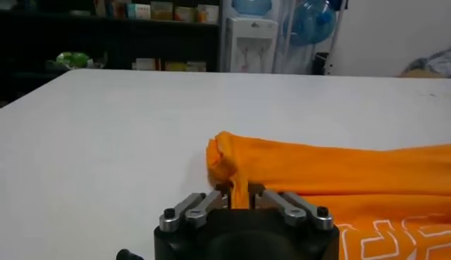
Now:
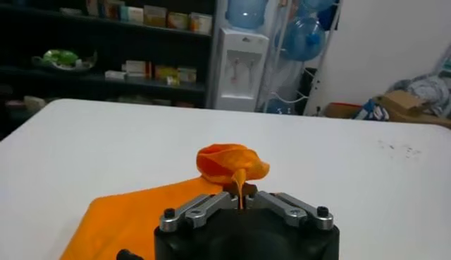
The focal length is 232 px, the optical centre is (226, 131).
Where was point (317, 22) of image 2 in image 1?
[326, 2]
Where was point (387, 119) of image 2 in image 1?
hidden
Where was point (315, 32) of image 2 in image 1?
[325, 11]
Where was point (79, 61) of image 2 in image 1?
[91, 61]
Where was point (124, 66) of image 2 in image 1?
[134, 64]
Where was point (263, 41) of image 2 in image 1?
[273, 26]
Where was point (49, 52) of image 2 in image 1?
[61, 55]
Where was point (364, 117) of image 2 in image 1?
hidden
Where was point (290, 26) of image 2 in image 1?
[298, 9]
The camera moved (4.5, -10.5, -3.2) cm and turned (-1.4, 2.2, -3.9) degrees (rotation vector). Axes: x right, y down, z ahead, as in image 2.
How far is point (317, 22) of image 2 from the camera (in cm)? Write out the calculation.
Same point in image 1: (326, 2)
Lens distortion: small
Without the rotation = (326, 2) rotated by (1.4, -2.2, 3.9) degrees = (326, 4)
Parallax in y = 4 - 22 = -18 px
Pixels from centre = 4 - 131 = -127 px
Depth = (focal length * move down - pixels from centre * move ahead) / parallax = (232 * (-10.5) - (-127) * (-3.2)) / (-18) = (-2436 - 406.4) / (-18) = -2842.4 / (-18) = 157.9 cm
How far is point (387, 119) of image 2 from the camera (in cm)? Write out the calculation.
Same point in image 1: hidden, so can't triangulate
Depth ~ 198.5 cm
